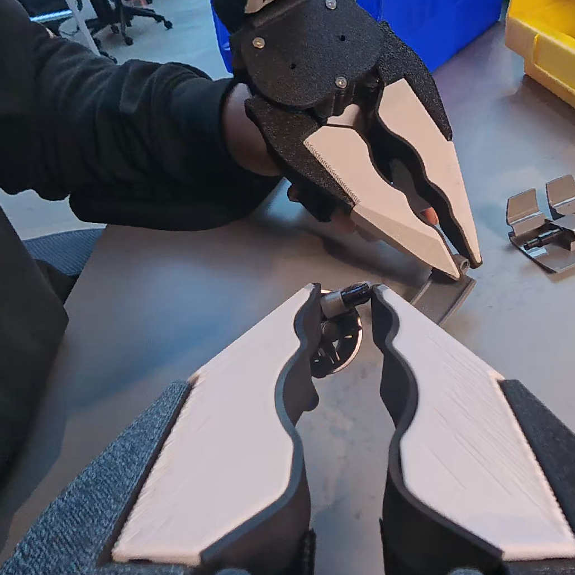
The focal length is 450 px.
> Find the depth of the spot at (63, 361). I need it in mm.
Roughly 285mm from the viewpoint.
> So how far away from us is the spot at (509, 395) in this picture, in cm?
I'd say 8.3cm.
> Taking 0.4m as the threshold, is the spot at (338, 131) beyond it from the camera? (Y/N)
N
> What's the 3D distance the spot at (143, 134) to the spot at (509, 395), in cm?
They're about 34.1cm apart.
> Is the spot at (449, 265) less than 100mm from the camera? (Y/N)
N
